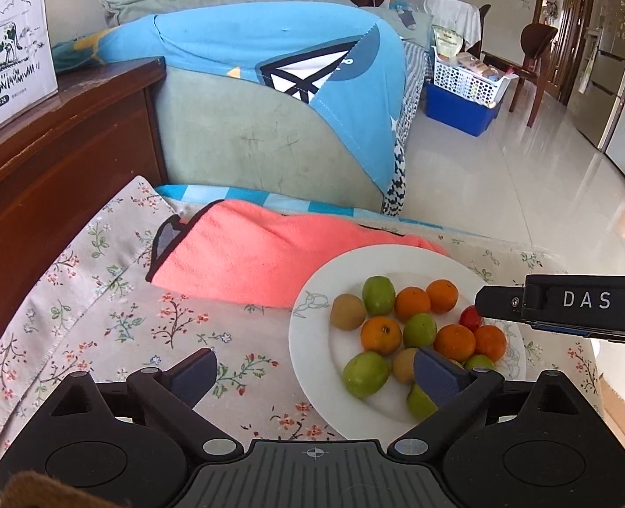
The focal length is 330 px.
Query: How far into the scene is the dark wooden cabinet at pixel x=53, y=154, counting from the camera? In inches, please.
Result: 9.4 inches
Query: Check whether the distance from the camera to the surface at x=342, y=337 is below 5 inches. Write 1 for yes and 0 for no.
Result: 0
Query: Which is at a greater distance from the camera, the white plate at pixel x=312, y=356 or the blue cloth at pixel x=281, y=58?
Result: the blue cloth
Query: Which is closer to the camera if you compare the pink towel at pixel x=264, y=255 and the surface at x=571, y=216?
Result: the pink towel at pixel x=264, y=255
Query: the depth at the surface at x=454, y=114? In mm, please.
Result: 1507 millimetres
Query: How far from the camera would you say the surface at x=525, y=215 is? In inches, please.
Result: 40.0 inches
